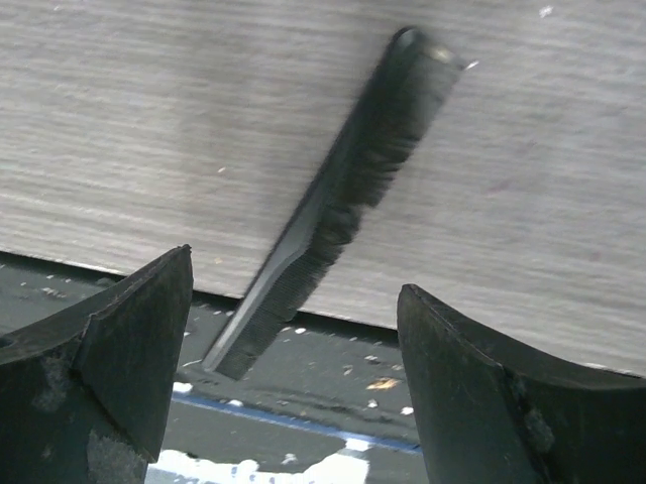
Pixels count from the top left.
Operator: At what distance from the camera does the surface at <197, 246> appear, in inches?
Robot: 7.1 in
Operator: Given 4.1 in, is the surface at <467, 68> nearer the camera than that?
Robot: no
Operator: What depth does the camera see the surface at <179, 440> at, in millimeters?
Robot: 236 mm
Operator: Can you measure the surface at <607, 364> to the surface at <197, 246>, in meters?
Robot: 0.178 m
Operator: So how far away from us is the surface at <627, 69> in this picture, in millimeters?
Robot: 135 mm
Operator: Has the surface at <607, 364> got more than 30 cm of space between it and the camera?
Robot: no
